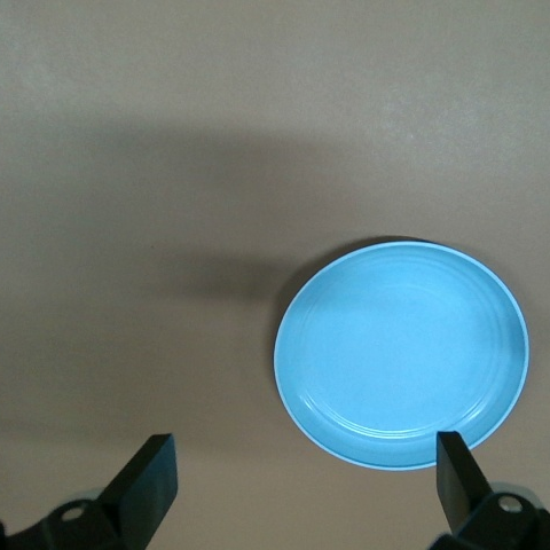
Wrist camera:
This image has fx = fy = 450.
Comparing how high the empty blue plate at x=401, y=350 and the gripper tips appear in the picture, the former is higher.
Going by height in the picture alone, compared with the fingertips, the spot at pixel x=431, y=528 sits lower.
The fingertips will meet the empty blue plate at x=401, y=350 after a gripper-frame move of 6.6 cm right, 2.2 cm down and 19.5 cm forward.
